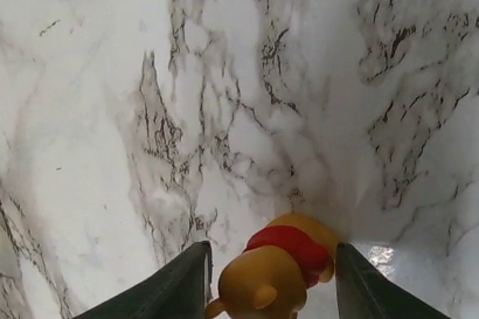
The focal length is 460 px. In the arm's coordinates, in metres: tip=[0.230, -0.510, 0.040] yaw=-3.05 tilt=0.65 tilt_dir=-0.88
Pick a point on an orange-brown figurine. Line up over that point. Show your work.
Orange-brown figurine: at (263, 285)
Where the gripper would land: (272, 252)
Offset right in the image ≈ 0.007 m
Offset up in the image ≈ 0.000 m
Image right, in the arm's axes = (cos(yaw), sin(yaw)) = (cos(-3.05), sin(-3.05)) = (-0.996, -0.091)
Image up, in the arm's axes = (-sin(yaw), cos(yaw)) = (0.091, -0.996)
Move = offset right × image right + offset up × image up = 0.007 × (-0.996, -0.091) + 0.000 × (0.091, -0.996) = (-0.007, -0.001) m
Target = tip + move = (0.230, -0.510) + (-0.007, -0.001) = (0.223, -0.511) m
Distance to move = √((-0.007)² + (-0.001)²) = 0.007 m
Already lined up (within 0.02 m)? 0.007 < 0.02, so yes
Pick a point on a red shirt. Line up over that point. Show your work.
Red shirt: at (310, 256)
Where the gripper would land: (272, 252)
Offset right in the image ≈ 0.014 m
Offset up in the image ≈ 0.003 m
Image right, in the arm's axes = (cos(yaw), sin(yaw)) = (cos(-3.05), sin(-3.05)) = (-0.996, -0.091)
Image up, in the arm's axes = (-sin(yaw), cos(yaw)) = (0.091, -0.996)
Move = offset right × image right + offset up × image up = 0.014 × (-0.996, -0.091) + 0.003 × (0.091, -0.996) = (-0.014, -0.004) m
Target = tip + move = (0.230, -0.510) + (-0.014, -0.004) = (0.216, -0.514) m
Distance to move = √((-0.014)² + (-0.004)²) = 0.015 m
Already lined up (within 0.02 m)? 0.015 < 0.02, so yes
